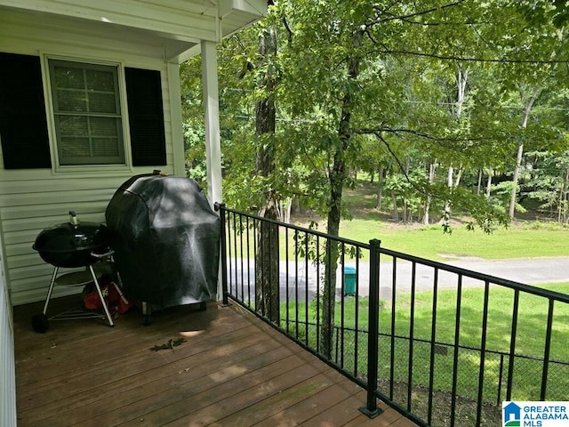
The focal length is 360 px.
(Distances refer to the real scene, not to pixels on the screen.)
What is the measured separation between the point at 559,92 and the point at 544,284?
1157 cm

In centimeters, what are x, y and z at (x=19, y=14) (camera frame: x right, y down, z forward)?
(-236, -177, 320)

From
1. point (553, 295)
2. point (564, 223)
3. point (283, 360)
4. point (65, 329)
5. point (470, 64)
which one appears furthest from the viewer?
point (564, 223)

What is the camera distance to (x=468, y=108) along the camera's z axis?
20.8ft

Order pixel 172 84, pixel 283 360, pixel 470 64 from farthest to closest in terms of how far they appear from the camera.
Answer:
pixel 470 64
pixel 172 84
pixel 283 360

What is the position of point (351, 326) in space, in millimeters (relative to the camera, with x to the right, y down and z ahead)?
(1577, 2663, 8430)

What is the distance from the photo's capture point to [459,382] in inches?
253

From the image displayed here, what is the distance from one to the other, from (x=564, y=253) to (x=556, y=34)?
44.1ft

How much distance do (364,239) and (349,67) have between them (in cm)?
1245

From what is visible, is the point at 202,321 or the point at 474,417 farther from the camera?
the point at 474,417

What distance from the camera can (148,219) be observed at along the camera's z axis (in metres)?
2.67

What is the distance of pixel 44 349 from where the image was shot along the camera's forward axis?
2619 mm

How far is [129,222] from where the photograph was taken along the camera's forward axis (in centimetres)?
270

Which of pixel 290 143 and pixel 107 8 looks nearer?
pixel 107 8

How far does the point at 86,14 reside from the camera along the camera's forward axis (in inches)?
106

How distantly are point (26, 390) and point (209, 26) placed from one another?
10.2 ft

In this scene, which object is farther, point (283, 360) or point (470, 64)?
point (470, 64)

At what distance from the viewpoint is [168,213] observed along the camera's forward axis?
2729 mm

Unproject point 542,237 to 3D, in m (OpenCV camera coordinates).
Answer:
(12.71, 1.16, 17.66)

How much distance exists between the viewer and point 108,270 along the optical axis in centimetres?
333

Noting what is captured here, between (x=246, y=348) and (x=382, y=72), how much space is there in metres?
4.71

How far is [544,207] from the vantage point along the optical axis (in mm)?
22188

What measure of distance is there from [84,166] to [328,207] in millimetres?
3292
